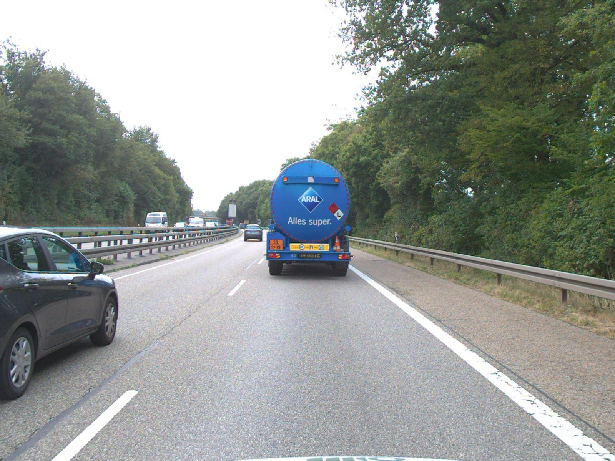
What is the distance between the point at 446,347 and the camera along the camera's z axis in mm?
8026

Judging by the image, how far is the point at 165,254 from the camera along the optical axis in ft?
97.3

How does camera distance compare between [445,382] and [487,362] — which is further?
[487,362]

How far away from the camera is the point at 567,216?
17.9 meters

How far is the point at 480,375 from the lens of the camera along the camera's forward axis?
6459mm

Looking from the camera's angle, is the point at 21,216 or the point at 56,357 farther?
the point at 21,216

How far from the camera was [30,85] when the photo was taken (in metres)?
61.1

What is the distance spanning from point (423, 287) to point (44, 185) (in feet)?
175

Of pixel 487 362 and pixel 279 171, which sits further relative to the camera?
pixel 279 171

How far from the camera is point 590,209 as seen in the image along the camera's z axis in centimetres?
1660

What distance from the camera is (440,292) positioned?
48.8 feet

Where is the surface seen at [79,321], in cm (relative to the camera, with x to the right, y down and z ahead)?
(-249, 95, 685)

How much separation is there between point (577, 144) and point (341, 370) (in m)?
14.5

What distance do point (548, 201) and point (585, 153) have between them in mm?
1743

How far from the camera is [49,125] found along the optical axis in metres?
56.8

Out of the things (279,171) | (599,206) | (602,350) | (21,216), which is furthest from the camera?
(21,216)

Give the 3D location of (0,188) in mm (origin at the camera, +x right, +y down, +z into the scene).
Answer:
(-24719, -3249, 50668)

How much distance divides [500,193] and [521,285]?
10.4 meters

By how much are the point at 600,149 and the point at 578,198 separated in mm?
1670

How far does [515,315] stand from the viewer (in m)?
10.9

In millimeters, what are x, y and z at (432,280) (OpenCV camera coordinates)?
(3624, 1389, 17890)

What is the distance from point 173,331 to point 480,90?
2285cm

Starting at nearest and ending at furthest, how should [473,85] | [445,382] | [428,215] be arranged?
1. [445,382]
2. [473,85]
3. [428,215]
